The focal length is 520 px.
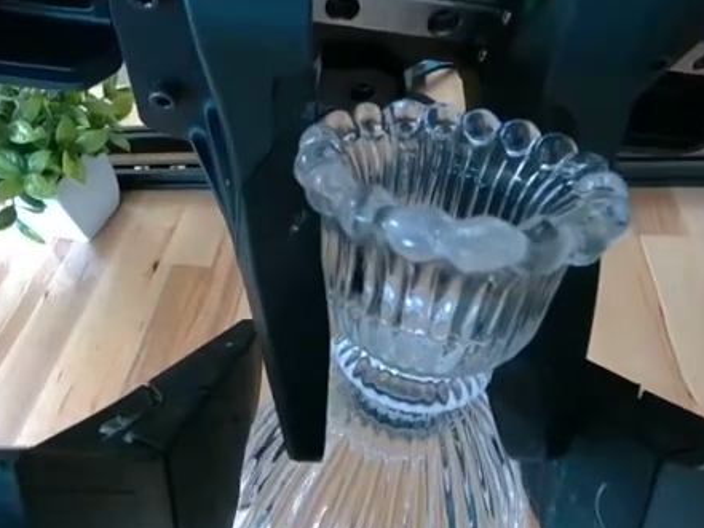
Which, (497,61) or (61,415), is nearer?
(497,61)

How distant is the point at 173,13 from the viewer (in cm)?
7.4

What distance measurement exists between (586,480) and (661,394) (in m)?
0.284

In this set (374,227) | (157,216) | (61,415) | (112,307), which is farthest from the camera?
(157,216)

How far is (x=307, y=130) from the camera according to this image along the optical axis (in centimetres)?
7.1

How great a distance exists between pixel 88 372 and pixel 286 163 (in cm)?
34.4

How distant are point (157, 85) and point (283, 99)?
2.7cm

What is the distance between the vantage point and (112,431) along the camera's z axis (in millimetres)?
61

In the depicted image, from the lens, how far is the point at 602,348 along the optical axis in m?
0.333

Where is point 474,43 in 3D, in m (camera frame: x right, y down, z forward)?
(0.023, -0.042, 0.099)

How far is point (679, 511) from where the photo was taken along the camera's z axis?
57 millimetres

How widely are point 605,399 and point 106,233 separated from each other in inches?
17.74

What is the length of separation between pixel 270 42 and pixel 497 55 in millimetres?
46

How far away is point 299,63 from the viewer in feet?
0.234

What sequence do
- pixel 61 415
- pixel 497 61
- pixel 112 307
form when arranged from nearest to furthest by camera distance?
pixel 497 61
pixel 61 415
pixel 112 307

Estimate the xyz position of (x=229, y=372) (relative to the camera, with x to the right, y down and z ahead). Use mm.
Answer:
(-19, 17, 80)

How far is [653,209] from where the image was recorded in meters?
0.404

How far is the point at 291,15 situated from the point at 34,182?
350 mm

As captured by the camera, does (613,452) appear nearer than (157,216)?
Yes

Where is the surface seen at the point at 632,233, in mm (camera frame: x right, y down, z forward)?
(208, -23, 391)

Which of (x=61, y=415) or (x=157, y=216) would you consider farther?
(x=157, y=216)

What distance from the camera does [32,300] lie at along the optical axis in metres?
0.401

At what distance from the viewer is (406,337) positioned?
71 millimetres
